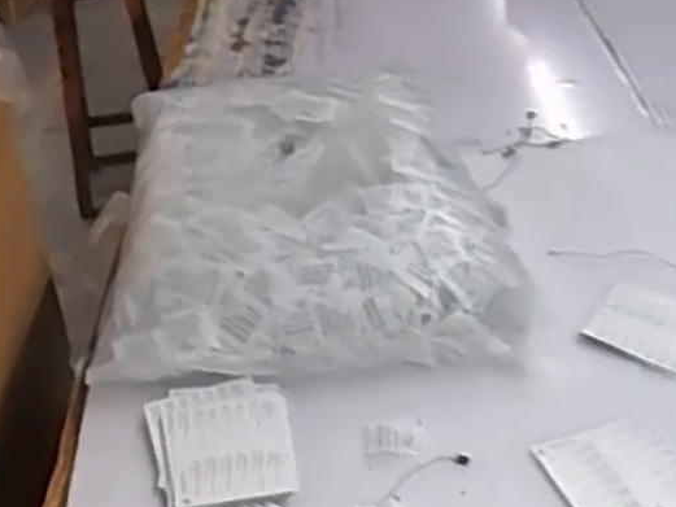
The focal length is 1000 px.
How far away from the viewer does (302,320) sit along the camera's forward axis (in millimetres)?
811

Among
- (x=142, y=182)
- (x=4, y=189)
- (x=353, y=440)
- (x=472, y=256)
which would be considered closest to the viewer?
(x=353, y=440)

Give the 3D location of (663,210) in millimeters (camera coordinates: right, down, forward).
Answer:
(364, -48, 1132)

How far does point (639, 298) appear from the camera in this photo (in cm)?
93.6

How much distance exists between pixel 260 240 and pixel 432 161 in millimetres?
200

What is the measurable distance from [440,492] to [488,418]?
8.5 cm

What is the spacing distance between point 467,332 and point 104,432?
0.998ft

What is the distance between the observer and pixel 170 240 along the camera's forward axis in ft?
2.858

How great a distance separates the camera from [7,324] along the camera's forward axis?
1395 millimetres

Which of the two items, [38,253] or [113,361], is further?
[38,253]

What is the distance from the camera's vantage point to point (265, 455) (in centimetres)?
74.5

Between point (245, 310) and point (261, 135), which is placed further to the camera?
point (261, 135)

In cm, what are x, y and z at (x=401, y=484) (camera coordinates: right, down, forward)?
(4.6, 16.9, 73.4)

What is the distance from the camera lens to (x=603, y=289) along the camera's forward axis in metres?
0.951

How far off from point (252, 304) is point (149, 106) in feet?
1.247

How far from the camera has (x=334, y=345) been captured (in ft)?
2.671

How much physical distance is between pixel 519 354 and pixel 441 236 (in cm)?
11.9

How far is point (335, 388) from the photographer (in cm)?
80.2

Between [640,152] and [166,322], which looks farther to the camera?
[640,152]

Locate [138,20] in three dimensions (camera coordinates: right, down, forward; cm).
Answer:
(-49.6, -57.8, 245.5)

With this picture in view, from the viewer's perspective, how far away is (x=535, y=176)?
1162mm

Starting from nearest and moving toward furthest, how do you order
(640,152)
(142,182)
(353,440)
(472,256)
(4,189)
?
(353,440) < (472,256) < (142,182) < (640,152) < (4,189)

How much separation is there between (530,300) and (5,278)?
0.821 m
